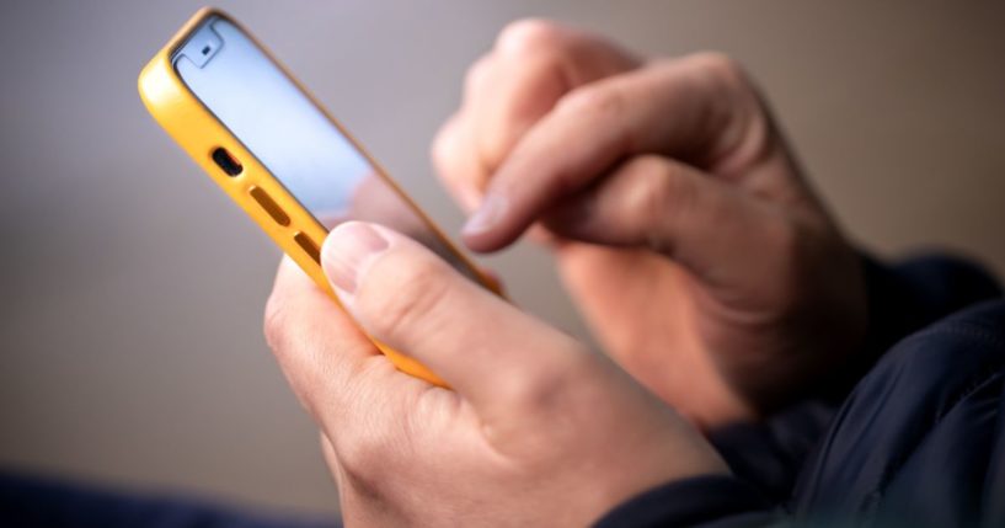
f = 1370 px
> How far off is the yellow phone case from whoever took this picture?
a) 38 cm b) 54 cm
a)
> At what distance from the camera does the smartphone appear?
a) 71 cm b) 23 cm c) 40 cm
c)
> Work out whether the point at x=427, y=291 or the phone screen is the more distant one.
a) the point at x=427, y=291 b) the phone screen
b)
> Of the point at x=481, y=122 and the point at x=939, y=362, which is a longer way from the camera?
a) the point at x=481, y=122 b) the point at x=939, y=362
a)
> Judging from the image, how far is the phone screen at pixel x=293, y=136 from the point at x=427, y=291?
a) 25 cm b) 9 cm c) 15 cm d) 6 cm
b)
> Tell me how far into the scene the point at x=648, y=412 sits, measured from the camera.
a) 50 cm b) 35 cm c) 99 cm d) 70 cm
b)
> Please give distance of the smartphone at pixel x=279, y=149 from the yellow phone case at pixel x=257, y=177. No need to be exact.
3 cm.
